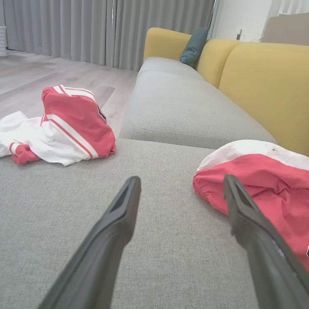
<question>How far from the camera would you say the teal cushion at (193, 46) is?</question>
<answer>approximately 2.305 metres</answer>
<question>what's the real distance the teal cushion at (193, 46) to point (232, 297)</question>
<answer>approximately 2.523 metres</answer>
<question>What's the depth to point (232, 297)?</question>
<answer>approximately 0.189 metres</answer>
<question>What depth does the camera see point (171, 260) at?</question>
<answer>approximately 0.217 metres</answer>
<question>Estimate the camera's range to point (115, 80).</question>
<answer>approximately 2.757 metres</answer>
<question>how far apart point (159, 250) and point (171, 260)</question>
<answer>approximately 0.018 metres</answer>
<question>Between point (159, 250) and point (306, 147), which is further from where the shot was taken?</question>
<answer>point (306, 147)</answer>
